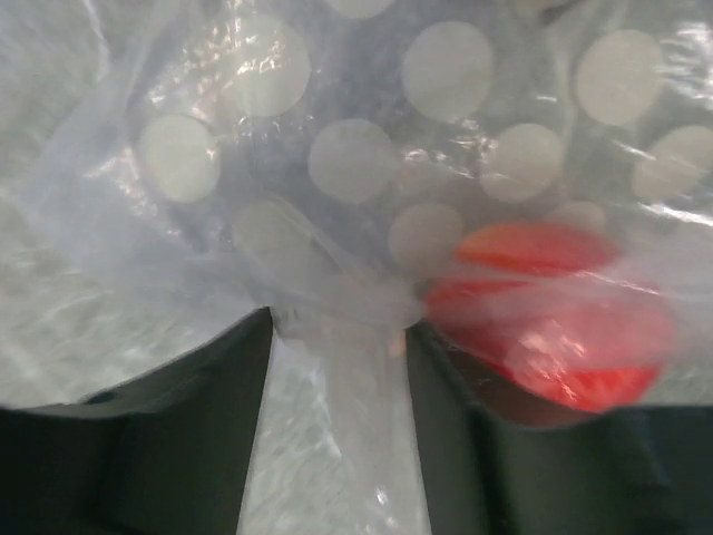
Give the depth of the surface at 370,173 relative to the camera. 15.7 centimetres.
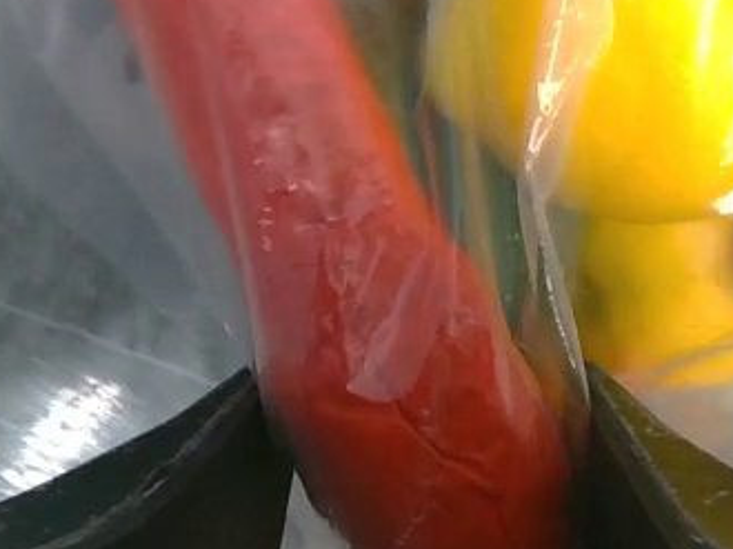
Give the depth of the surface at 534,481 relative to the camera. 11.9 centimetres.
